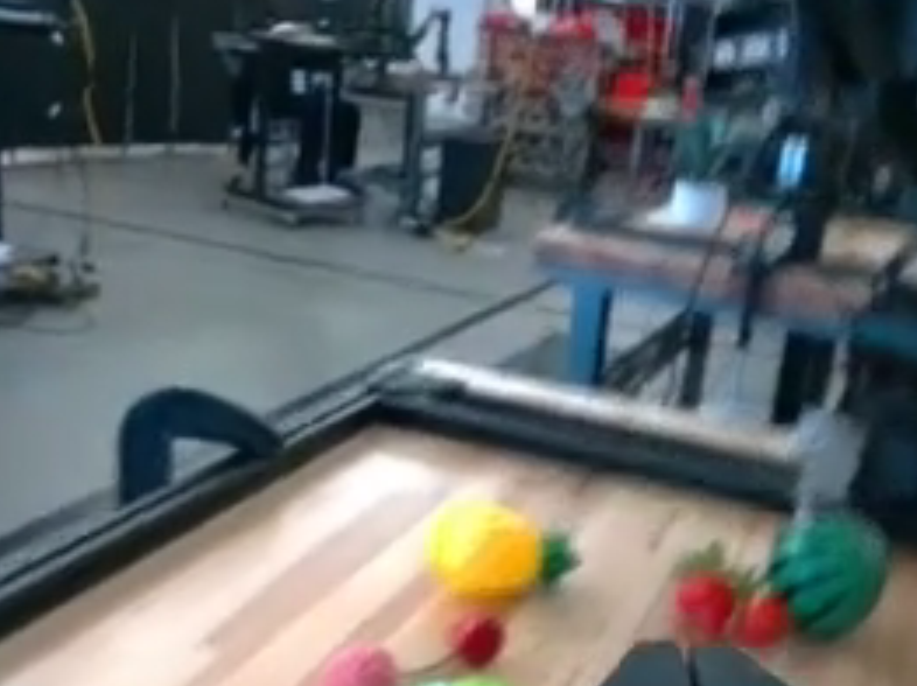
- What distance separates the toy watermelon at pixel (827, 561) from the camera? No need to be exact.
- ~566mm
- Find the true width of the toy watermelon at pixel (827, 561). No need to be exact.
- ~58mm
